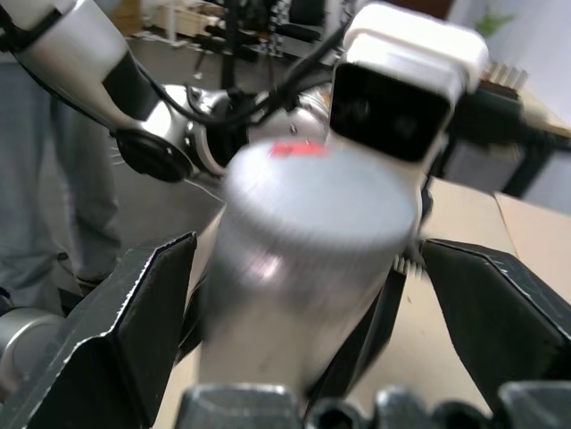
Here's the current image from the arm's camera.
How far into the scene is the point at (542, 374), counting from the camera?
=> 6.1 cm.
Which lies at a shorter distance from the camera: the point at (132, 93) or the point at (346, 217)?
=> The point at (346, 217).
how far the point at (132, 93) from the point at (527, 365)
=> 29.7 cm.
